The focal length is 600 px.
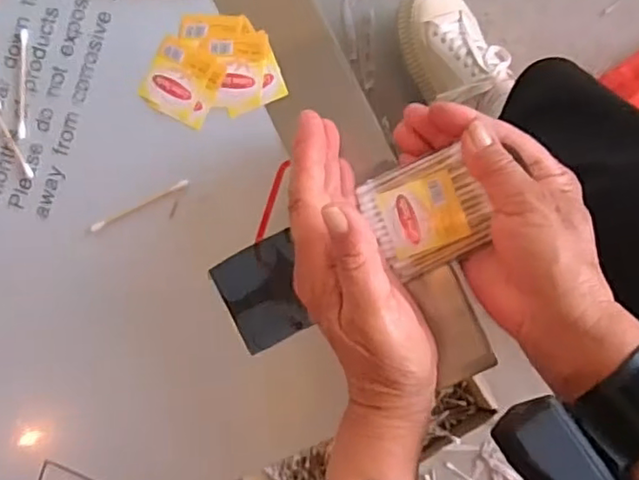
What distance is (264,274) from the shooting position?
0.371 metres

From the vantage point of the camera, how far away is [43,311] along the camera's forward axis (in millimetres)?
396

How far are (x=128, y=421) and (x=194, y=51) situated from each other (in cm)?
23.8

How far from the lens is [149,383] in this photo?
0.389 metres

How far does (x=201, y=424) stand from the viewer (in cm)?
37.9

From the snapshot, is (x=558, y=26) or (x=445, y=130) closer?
(x=445, y=130)

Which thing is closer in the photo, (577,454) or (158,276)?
(577,454)

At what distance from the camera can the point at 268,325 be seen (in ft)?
1.222

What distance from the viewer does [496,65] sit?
0.689 m

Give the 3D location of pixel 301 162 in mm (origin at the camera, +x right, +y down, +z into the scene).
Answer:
(-9, -40, 310)

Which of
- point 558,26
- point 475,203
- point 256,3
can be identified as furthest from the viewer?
point 558,26

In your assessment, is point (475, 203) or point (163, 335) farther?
point (163, 335)

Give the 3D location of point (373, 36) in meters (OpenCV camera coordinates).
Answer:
(0.073, -0.276, 0.805)

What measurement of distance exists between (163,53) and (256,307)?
169 mm

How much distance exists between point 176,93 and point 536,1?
58.0cm

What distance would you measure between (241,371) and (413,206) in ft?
0.479

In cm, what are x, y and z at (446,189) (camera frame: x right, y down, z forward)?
(7.1, -2.9, 33.6)

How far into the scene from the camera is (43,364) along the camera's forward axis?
1.315 feet

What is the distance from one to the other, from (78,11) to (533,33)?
59.1cm

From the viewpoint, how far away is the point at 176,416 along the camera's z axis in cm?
38.2

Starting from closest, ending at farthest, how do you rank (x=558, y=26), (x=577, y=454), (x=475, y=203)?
(x=577, y=454)
(x=475, y=203)
(x=558, y=26)

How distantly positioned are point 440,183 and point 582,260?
0.084 meters

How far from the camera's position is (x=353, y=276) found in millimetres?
276
